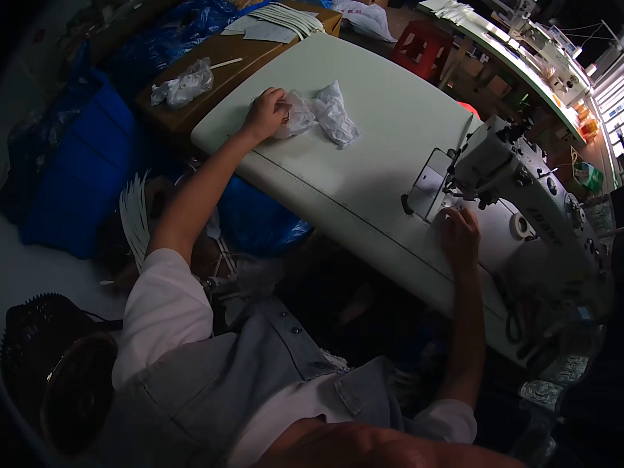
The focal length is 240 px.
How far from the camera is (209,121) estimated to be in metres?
0.48

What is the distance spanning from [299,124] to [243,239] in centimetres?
78.5

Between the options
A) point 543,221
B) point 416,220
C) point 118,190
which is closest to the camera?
point 543,221

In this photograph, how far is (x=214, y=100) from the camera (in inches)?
26.39

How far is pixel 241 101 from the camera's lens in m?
0.49

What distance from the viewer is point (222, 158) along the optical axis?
1.146 feet

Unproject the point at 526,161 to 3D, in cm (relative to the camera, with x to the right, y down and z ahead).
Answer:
(29.8, -10.4, 22.2)

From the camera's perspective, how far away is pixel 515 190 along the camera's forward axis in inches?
9.72

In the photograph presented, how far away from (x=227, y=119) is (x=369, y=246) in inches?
16.74

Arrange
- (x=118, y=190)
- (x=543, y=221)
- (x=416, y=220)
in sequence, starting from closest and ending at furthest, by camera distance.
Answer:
1. (x=543, y=221)
2. (x=416, y=220)
3. (x=118, y=190)

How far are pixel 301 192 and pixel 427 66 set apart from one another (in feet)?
4.60

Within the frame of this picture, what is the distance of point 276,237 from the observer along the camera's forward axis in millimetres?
1064

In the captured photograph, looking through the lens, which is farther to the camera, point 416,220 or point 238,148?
point 416,220

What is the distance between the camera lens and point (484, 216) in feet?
1.42

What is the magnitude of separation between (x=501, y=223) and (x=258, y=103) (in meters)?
0.58

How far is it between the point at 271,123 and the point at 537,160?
0.45 m

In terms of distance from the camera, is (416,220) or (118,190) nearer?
(416,220)

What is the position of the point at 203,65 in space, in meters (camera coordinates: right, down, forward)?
(-0.385, -0.570, 0.603)

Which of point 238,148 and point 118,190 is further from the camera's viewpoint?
point 118,190

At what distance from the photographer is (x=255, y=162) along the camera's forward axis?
462 mm

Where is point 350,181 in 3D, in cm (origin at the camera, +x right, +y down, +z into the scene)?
(7.3, -10.1, 44.9)

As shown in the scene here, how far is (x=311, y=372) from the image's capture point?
0.24 m

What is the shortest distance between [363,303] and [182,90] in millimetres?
913
